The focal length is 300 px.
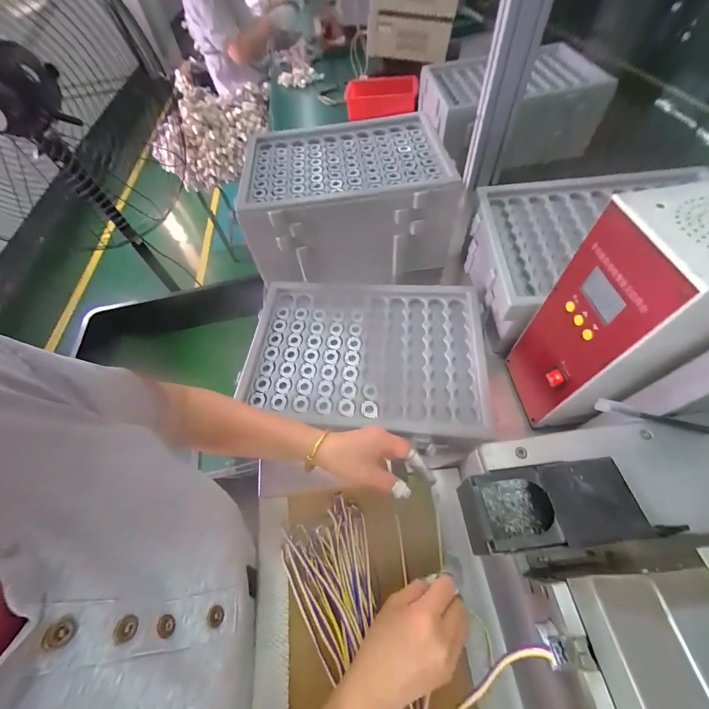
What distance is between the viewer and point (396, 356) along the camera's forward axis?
20.15 inches

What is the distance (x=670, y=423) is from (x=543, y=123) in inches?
33.51

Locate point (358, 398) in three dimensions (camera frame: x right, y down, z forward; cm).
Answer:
(0.6, 6.9, 47.2)

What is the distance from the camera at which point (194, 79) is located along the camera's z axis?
2.047 meters

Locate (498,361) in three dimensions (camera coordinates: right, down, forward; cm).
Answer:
(25.9, 1.3, 54.4)

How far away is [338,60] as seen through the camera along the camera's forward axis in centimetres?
135.9

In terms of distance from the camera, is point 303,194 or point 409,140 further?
point 409,140

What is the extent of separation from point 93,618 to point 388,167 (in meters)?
0.681

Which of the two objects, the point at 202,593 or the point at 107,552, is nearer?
the point at 107,552

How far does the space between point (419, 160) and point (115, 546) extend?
69.0 cm

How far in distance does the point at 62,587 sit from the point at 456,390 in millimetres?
446

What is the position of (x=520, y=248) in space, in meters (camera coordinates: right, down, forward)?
(0.286, -0.183, 0.520)

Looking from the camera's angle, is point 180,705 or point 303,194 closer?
point 180,705

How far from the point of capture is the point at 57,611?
0.510 feet

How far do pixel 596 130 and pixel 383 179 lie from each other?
703 millimetres

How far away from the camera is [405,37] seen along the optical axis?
1.041 meters

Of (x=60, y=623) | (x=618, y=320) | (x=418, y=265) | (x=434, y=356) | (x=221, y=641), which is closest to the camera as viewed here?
(x=60, y=623)

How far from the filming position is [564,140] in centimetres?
83.8

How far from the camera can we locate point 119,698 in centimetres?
15.6

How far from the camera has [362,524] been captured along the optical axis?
1.227 feet

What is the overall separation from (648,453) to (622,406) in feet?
0.163

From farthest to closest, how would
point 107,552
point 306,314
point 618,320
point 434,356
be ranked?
point 306,314 → point 434,356 → point 618,320 → point 107,552

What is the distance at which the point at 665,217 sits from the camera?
0.254 meters
